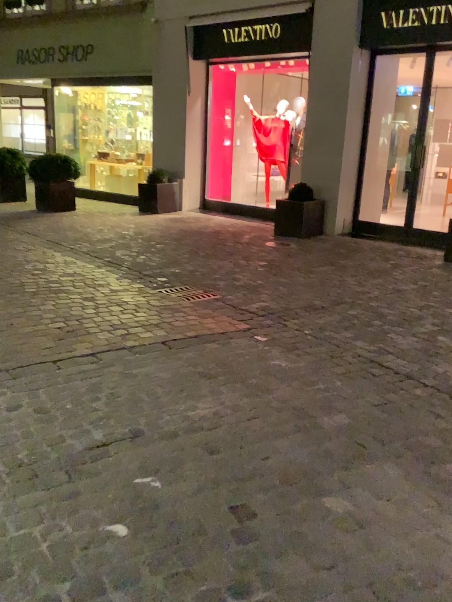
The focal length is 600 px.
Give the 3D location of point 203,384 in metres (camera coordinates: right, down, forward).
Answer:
(-0.12, 0.44, 3.14)

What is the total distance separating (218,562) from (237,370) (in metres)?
1.61

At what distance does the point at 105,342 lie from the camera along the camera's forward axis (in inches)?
147

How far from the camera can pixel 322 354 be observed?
3.72m

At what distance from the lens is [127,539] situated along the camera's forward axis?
1.89m

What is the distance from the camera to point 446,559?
1.87m

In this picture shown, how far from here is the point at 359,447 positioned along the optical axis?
257 cm

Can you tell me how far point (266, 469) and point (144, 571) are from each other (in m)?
0.72

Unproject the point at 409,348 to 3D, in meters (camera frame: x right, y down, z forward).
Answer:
(1.21, 0.31, 3.93)

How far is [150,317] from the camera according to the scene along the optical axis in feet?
14.1

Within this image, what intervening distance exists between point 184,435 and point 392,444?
92cm

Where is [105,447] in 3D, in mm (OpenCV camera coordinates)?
(-497, 602, 2459)

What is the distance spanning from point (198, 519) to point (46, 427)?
3.10 feet

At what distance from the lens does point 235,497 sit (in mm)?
2143

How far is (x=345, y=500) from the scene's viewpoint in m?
2.15

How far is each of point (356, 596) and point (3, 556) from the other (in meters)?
1.05

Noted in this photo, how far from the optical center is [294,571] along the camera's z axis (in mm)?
1782
